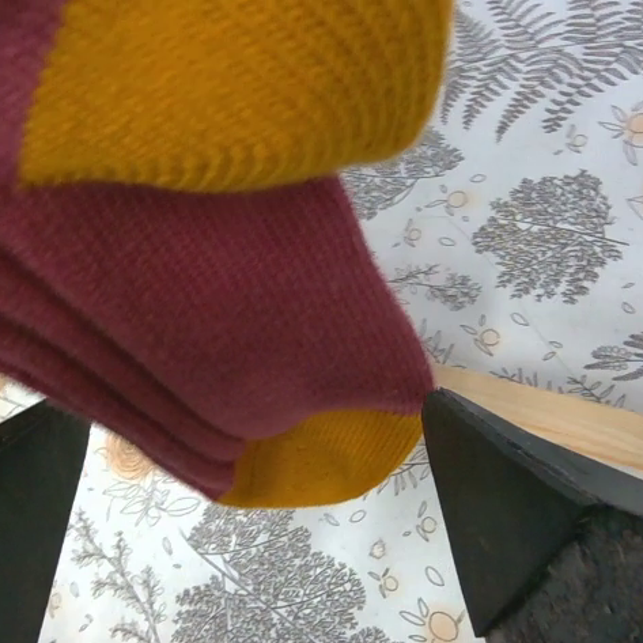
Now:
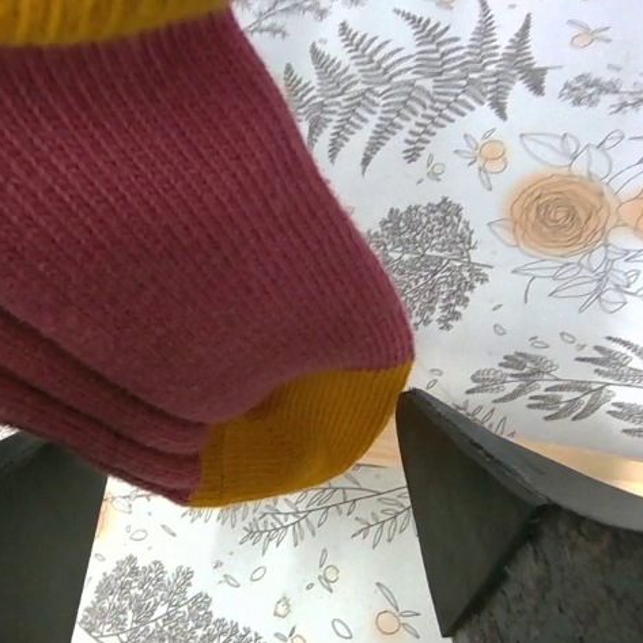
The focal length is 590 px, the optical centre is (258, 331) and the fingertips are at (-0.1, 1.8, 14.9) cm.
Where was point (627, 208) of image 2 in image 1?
out of view
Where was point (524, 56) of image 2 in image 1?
out of view
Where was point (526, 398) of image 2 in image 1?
out of view
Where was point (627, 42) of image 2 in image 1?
out of view
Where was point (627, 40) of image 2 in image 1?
out of view
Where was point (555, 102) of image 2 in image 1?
out of view
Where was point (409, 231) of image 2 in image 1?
[541, 203]
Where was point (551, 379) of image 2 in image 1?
out of view
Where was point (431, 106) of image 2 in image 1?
[579, 75]
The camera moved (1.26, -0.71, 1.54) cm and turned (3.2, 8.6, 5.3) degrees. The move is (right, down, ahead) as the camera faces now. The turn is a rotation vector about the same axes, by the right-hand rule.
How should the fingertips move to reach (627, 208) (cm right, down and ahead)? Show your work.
Match in image 1: out of view, so can't triangulate
Estimated depth ≈ 23.4 cm
Right of the camera ≈ 14.8 cm
Down from the camera ≈ -4.9 cm
Offset = (right, down, depth) − fingertips = (14.8, -4.9, 23.4) − (-0.1, 1.8, 14.9) = (14.9, -6.7, 8.5) cm
If I closed now, would that point be between the fingertips? no
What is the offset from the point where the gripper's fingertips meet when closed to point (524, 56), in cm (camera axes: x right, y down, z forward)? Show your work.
Match in image 1: out of view, so can't triangulate
Estimated depth ≈ 27.5 cm
Right of the camera ≈ 12.5 cm
Down from the camera ≈ -13.0 cm
Offset = (right, down, depth) − fingertips = (12.5, -13.0, 27.5) − (-0.1, 1.8, 14.9) = (12.6, -14.8, 12.6) cm
If I closed now, would that point be between the fingertips? no
